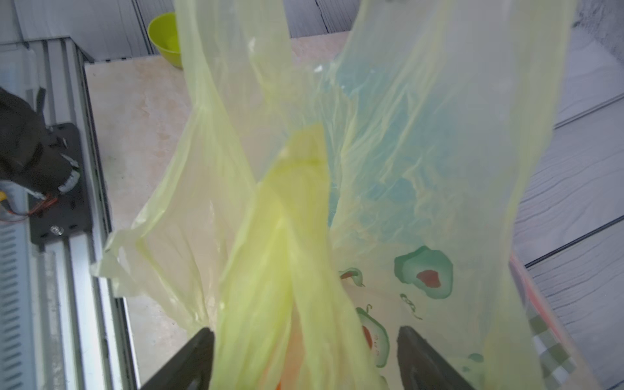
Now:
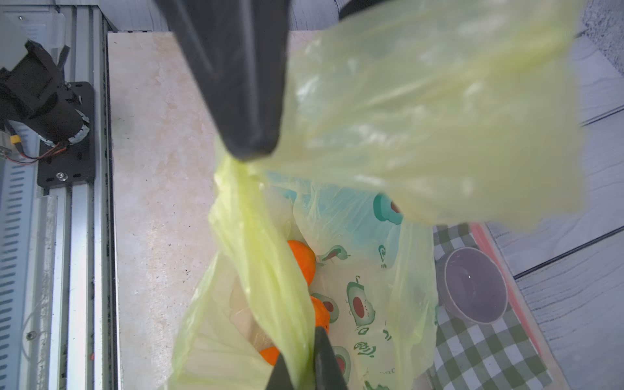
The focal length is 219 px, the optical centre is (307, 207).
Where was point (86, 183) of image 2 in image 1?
[83, 233]
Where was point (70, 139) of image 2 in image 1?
[61, 188]
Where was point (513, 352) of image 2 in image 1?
[537, 343]
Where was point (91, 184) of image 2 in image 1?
[89, 233]
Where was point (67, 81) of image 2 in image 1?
[48, 124]
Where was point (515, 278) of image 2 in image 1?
[527, 267]
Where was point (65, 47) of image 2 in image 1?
[41, 88]
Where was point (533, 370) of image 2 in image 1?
[557, 359]
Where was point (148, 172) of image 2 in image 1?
[148, 211]
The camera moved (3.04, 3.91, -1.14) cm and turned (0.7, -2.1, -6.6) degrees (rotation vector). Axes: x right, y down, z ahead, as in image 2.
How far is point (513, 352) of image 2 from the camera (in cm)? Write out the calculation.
Match in image 1: (537, 343)
Lens distortion: small, but non-square pixels can throw off triangulation
Depth ≈ 37.9 cm
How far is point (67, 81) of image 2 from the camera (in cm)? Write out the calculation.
Match in image 1: (48, 124)
Lens distortion: small, but non-square pixels can throw off triangulation
Depth ≈ 41.2 cm
